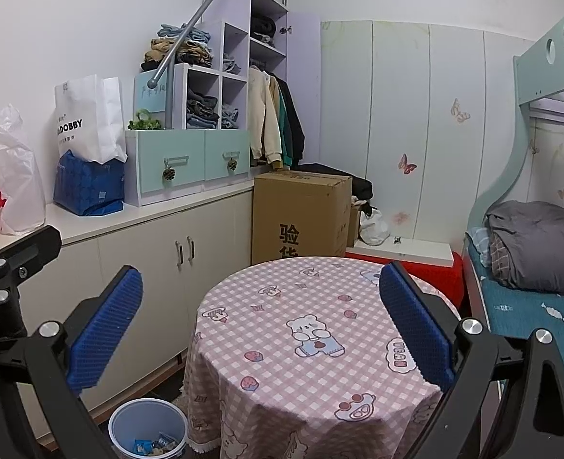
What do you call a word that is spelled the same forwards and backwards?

It is called a palindrome.

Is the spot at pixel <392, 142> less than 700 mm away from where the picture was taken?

no

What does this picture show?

It shows a bedroom with a cloth-covered round table in the middle, cabinets and shelves on the left, a bed on the right, and black gripper jaws in the foreground.

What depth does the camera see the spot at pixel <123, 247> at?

895 mm

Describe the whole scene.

A round table under a pink and white checked cloth with cartoon animals stands in a small bedroom, with a large cardboard box behind it. On the left, a long low cabinet holds bags and a shelf unit with folded clothes, and a bin sits on the floor in front of it. On the right is a bed with teal bedding and a grey pillow, and black gripper jaws with blue pads reach in from both sides.

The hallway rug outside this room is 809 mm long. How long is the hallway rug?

809 mm

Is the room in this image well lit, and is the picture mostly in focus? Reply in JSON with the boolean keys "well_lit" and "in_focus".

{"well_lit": true, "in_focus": true}

